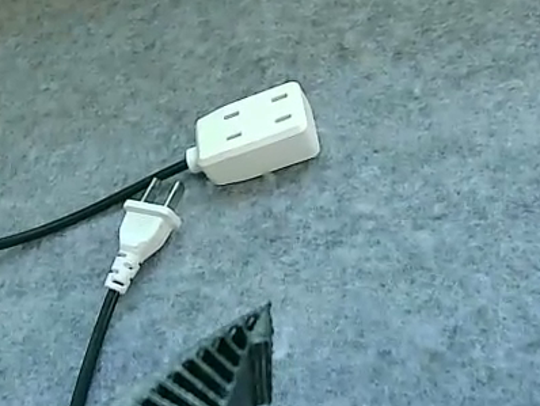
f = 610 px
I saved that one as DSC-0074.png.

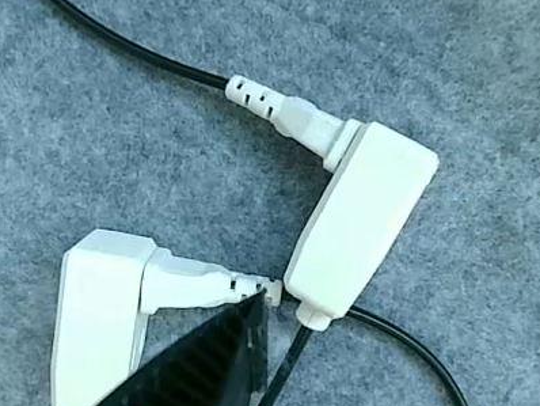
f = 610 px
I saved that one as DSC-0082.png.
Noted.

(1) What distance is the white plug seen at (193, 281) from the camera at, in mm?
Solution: 164mm
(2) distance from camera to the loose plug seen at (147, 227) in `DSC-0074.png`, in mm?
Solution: 247mm
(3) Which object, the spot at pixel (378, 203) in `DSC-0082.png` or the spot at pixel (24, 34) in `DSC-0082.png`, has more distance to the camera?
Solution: the spot at pixel (24, 34) in `DSC-0082.png`
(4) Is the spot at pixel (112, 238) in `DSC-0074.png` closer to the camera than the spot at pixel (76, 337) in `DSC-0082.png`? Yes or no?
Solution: no
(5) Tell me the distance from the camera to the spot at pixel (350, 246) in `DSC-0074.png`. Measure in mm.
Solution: 224mm
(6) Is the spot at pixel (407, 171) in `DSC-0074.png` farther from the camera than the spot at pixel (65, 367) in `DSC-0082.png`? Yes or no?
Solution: yes
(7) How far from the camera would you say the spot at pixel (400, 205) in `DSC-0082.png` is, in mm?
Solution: 143mm
